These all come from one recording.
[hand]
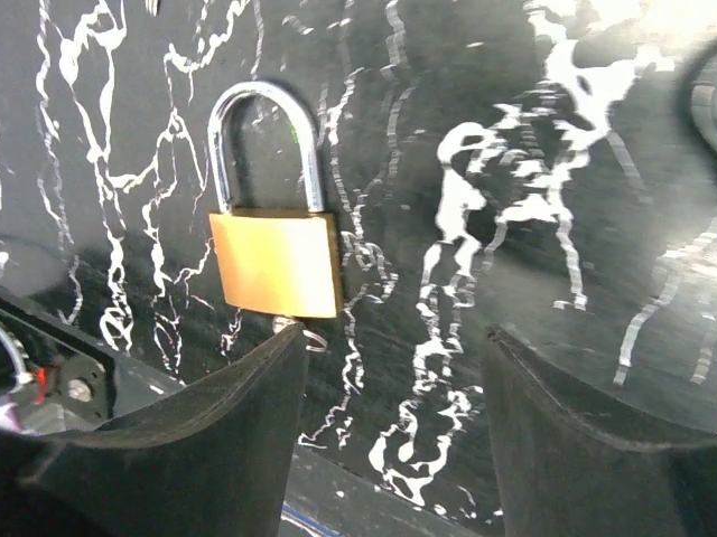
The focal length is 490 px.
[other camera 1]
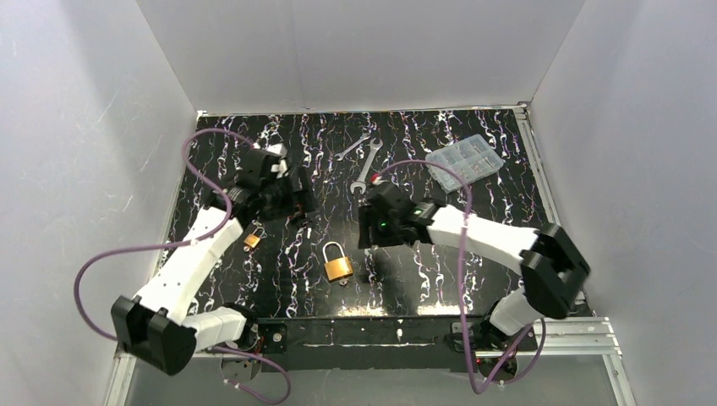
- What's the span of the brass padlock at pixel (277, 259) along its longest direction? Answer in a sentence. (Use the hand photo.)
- It comes to about 11.0cm.
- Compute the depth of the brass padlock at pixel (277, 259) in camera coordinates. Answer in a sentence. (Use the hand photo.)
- The depth is 23.2cm.
